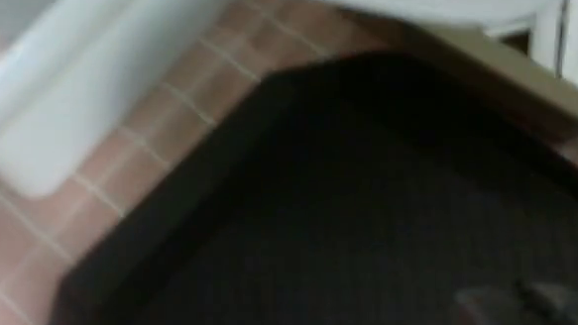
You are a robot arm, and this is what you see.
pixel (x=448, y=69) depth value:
51.9 cm
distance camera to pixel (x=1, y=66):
39.7 cm
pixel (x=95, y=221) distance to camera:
51.8 cm
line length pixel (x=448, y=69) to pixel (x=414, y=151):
5.0 cm
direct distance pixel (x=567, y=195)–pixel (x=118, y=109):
25.7 cm
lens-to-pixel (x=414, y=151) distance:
52.6 cm
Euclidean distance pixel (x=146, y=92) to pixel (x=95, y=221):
8.8 cm
